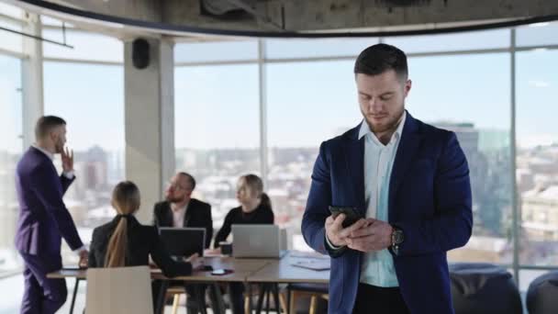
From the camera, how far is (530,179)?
30.7 ft

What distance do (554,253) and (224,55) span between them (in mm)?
5743

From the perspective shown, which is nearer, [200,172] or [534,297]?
[534,297]

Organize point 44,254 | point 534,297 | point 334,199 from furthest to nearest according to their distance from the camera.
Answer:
point 534,297 → point 44,254 → point 334,199

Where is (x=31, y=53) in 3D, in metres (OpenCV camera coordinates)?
(-3.97, -1.66, 10.44)

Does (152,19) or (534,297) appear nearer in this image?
(534,297)

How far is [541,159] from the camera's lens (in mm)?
9320

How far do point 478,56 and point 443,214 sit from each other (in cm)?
812

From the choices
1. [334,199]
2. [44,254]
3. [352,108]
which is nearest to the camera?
[334,199]

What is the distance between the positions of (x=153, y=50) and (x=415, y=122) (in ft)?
25.5

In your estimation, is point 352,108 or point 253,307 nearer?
point 253,307

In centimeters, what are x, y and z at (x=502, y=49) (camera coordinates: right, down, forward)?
(320, -154, 930)

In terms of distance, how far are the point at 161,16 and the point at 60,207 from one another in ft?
14.3

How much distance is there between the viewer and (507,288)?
6.38 m

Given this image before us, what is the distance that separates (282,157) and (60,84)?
387 centimetres

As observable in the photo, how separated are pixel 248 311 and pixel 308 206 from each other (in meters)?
4.03

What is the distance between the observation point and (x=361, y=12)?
848 centimetres

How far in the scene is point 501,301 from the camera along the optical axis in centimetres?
631

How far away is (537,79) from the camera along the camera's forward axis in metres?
9.24

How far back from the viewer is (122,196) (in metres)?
4.78

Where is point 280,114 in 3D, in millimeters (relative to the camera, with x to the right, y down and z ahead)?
(22, -671, 10227)

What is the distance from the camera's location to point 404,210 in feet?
5.99

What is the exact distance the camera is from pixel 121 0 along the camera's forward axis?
7.98 m
